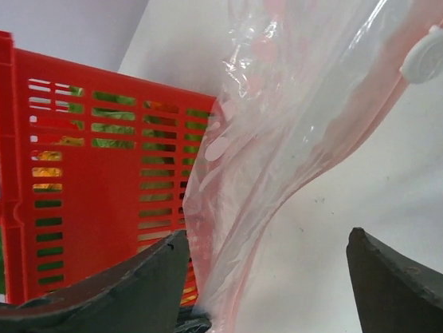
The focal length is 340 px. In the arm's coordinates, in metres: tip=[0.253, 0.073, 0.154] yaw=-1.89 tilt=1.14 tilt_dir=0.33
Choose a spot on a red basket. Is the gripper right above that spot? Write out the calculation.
Red basket: at (92, 174)
Going straight down, the gripper lands at: (425, 210)
Error right in the picture: about -0.260 m
Error up in the picture: about 0.022 m
Picture right, in the arm's axes = (cos(yaw), sin(yaw)) = (cos(-1.89), sin(-1.89)) = (-0.314, -0.949)
Picture up, in the arm's axes = (-sin(yaw), cos(yaw)) = (0.949, -0.314)
Move = error right * picture right + error up * picture up = -0.260 * (-0.314, -0.949) + 0.022 * (0.949, -0.314) = (0.103, 0.240) m
Target = tip + move = (0.253, 0.073) + (0.103, 0.240) = (0.356, 0.313) m
Length of the move = sqrt(0.103^2 + 0.240^2) = 0.261 m
Lined up (within 0.02 m)? 0.261 >= 0.02, so no
